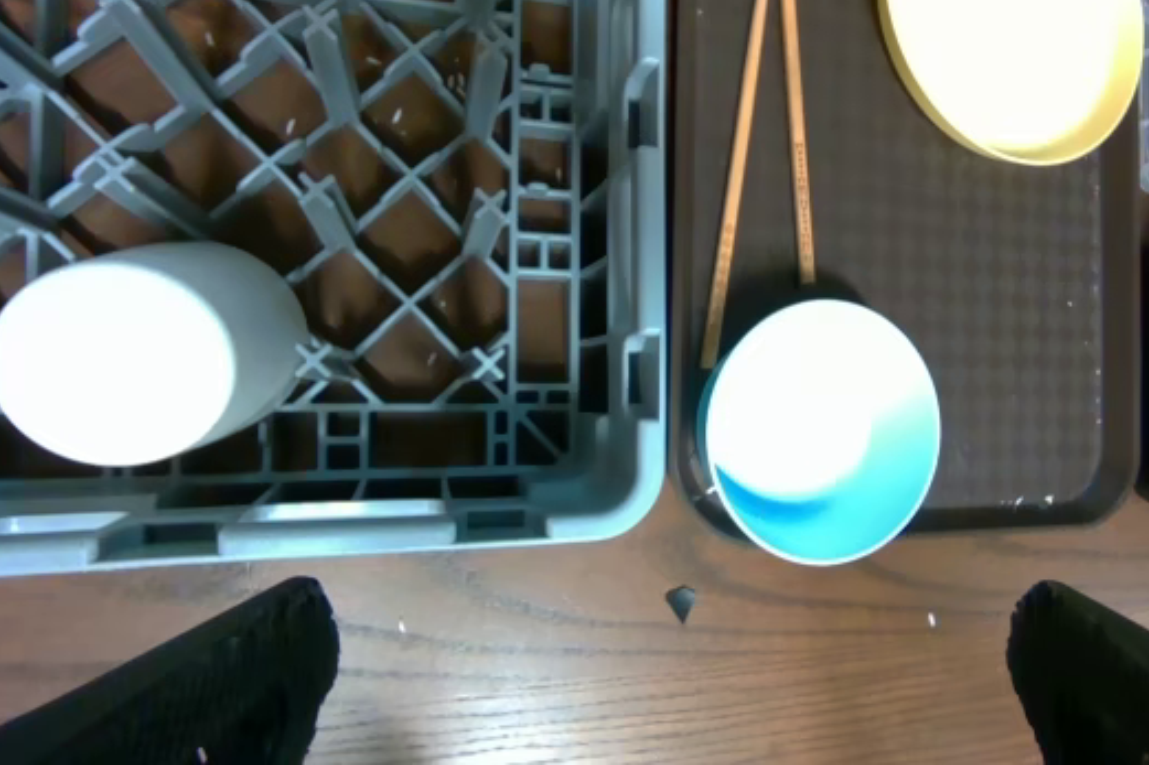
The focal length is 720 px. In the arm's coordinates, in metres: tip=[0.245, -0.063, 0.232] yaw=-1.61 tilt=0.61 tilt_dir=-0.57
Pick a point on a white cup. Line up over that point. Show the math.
White cup: pixel (142, 345)
Where the gripper would land: (488, 476)
Error right in the image ≈ -0.102 m
Error up in the image ≈ 0.044 m
Image right, in the arm's axes = (cos(yaw), sin(yaw)) = (cos(-1.61), sin(-1.61)) = (-0.039, -0.999)
Image up, in the arm's axes = (-sin(yaw), cos(yaw)) = (0.999, -0.039)
Move = error right × image right + error up × image up = -0.102 × (-0.039, -0.999) + 0.044 × (0.999, -0.039) = (0.048, 0.100) m
Target = tip + move = (0.245, -0.063) + (0.048, 0.100) = (0.293, 0.037) m
Length of the move = √(0.048² + 0.100²) = 0.111 m
Lined up to begin with (within 0.02 m)? 0.111 ≥ 0.02, so no
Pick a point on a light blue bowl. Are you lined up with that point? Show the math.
Light blue bowl: pixel (819, 408)
Where the gripper would land: (488, 476)
Error right in the image ≈ 0.164 m
Error up in the image ≈ 0.029 m
Image right, in the arm's axes = (cos(yaw), sin(yaw)) = (cos(-1.61), sin(-1.61)) = (-0.039, -0.999)
Image up, in the arm's axes = (-sin(yaw), cos(yaw)) = (0.999, -0.039)
Move = error right × image right + error up × image up = 0.164 × (-0.039, -0.999) + 0.029 × (0.999, -0.039) = (0.023, -0.165) m
Target = tip + move = (0.245, -0.063) + (0.023, -0.165) = (0.268, -0.228) m
Length of the move = √(0.023² + (-0.165)²) = 0.167 m
Lined up (within 0.02 m)? 0.167 ≥ 0.02, so no
